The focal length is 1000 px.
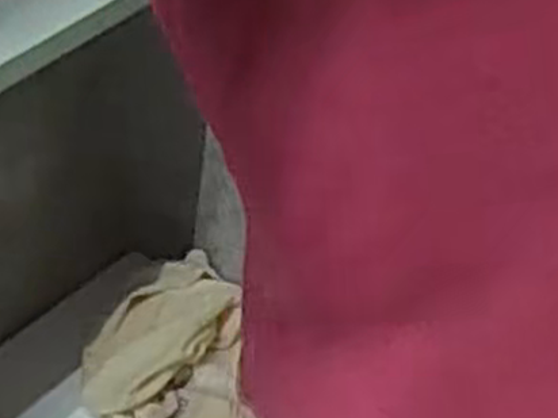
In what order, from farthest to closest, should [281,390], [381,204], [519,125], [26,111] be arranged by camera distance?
[26,111] → [281,390] → [381,204] → [519,125]

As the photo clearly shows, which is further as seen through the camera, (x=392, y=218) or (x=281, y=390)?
(x=281, y=390)

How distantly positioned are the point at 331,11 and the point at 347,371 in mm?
149

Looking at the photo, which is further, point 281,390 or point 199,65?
point 281,390

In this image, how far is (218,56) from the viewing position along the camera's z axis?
1.164ft

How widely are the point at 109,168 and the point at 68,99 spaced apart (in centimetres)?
6.5

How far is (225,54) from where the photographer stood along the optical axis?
0.354m

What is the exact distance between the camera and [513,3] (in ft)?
1.036

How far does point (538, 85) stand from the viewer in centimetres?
32.5

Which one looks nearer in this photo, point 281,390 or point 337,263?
point 337,263

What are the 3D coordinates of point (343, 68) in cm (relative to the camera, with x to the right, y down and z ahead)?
(2.2, -4.8, 35.0)

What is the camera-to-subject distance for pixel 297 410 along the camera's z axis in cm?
44.2

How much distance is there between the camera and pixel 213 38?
1.153 ft

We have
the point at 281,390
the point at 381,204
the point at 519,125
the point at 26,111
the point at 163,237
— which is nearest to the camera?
the point at 519,125

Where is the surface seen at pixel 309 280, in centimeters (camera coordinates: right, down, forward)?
(1.2, 2.9, 40.3)

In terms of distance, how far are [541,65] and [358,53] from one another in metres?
0.059

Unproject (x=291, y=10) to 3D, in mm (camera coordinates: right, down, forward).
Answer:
(4, -67, 343)

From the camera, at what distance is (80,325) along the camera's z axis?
757mm

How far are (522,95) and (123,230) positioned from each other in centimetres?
51.9

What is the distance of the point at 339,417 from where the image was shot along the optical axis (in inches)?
16.37

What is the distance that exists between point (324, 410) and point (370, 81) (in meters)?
0.148

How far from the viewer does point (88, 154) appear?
778mm

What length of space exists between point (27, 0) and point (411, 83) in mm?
256
